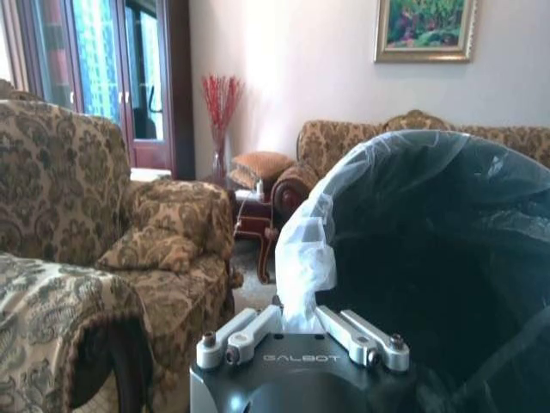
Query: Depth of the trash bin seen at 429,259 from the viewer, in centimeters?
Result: That's 27 centimeters.
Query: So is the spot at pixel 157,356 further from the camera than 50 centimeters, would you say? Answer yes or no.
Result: yes
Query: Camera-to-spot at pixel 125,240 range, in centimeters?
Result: About 134 centimeters.
